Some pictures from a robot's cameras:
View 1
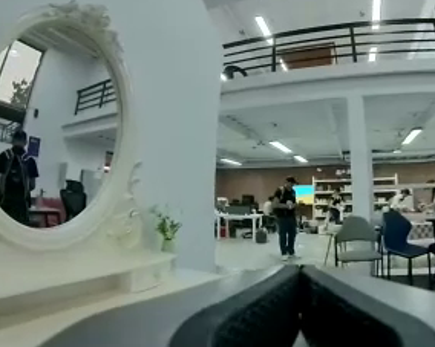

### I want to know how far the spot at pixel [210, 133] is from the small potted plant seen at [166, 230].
0.67 m

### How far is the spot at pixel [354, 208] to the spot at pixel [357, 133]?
0.96 m

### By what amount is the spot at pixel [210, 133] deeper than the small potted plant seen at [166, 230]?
0.47 m

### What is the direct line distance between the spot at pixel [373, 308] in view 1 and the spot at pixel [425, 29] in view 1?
4.39 m

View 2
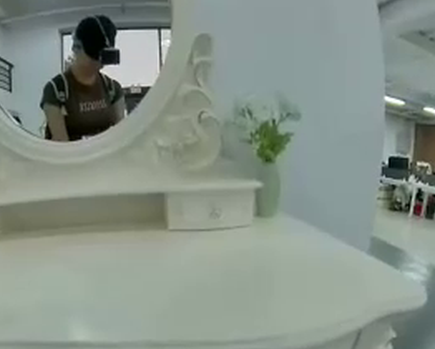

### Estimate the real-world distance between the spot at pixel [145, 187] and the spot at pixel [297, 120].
0.37 m

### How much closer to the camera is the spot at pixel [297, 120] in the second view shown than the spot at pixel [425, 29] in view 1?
1.60 m

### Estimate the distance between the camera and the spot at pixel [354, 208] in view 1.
2.43 m

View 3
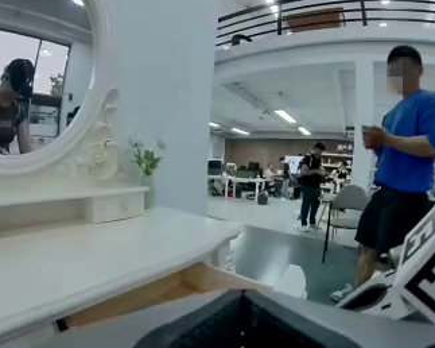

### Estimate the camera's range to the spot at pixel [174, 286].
0.48 m

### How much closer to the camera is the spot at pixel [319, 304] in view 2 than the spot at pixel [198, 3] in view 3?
0.72 m

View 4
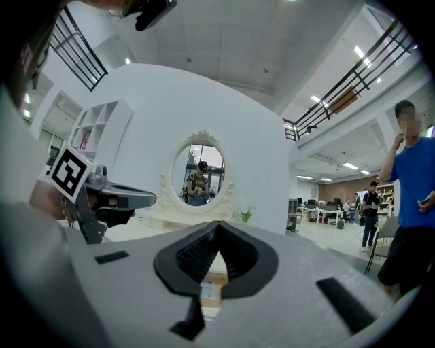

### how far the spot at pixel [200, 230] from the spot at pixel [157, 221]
0.76 m

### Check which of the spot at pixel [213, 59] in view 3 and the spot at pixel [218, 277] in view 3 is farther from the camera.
the spot at pixel [213, 59] in view 3

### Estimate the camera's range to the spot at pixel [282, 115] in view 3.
4.16 m

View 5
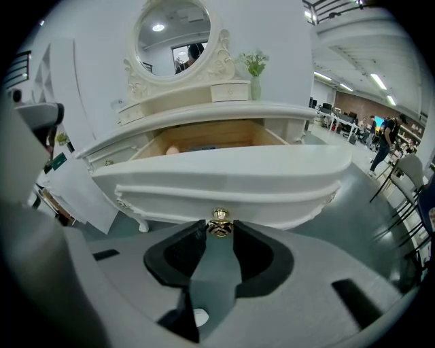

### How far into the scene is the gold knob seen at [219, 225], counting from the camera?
0.10 m

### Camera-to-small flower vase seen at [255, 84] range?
0.42 m

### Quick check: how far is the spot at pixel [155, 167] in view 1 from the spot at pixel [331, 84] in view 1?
2.72 m

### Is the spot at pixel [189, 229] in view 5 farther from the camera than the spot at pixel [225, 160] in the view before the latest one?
no

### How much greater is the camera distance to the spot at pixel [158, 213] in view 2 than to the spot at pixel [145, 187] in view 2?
0.10 m

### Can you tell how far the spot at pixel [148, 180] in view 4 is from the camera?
0.80 m

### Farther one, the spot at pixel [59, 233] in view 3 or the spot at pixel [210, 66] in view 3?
the spot at pixel [210, 66] in view 3

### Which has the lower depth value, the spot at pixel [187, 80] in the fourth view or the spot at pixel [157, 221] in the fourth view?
the spot at pixel [157, 221] in the fourth view

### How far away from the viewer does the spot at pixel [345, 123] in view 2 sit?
0.72 m

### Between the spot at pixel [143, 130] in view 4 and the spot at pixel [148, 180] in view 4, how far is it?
0.54 m

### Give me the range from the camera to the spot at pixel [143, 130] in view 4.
0.89 m

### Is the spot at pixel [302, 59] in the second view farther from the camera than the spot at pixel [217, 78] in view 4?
no

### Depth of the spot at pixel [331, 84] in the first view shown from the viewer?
2.68 m

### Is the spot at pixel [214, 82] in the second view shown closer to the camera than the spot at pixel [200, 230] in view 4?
no

